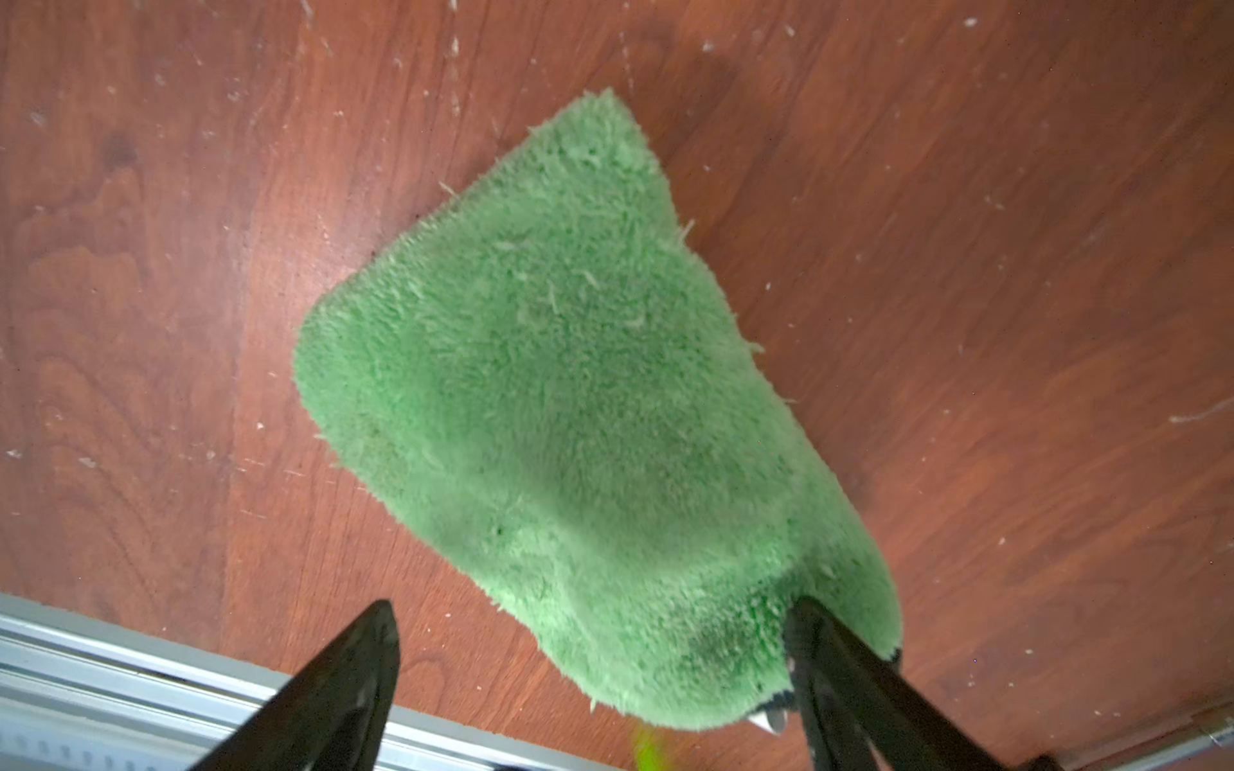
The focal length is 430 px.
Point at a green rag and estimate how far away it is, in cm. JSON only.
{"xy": [537, 392], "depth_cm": 9.0}
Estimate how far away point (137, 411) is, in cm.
14.4
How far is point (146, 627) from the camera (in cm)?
19.8
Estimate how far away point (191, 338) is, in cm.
13.1
